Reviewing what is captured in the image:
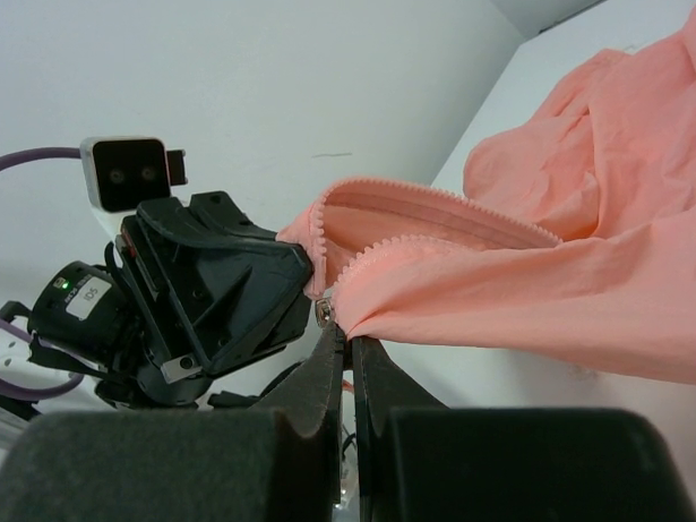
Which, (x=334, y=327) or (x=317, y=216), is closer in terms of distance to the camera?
(x=334, y=327)

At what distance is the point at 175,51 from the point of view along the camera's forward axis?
73.1cm

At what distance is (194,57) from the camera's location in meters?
0.739

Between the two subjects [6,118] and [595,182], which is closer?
[595,182]

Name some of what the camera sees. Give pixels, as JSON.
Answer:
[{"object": "small metal slider", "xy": [324, 313]}]

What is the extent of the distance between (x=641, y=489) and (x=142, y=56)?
0.847 m

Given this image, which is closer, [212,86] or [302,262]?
[302,262]

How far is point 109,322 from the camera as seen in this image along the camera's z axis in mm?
282

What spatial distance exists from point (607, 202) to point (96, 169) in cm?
35.3

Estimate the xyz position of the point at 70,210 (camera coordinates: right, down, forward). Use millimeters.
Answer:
(-446, -82, 717)

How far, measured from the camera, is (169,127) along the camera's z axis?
2.437 feet

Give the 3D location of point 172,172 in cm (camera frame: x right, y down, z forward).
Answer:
(-11.4, -5.7, 29.0)

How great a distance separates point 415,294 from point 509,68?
767 mm

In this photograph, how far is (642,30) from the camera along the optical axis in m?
0.504

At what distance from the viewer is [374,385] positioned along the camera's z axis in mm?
90

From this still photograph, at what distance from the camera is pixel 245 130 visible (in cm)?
77.5

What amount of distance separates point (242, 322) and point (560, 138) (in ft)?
1.156

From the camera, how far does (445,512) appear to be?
0.029 metres
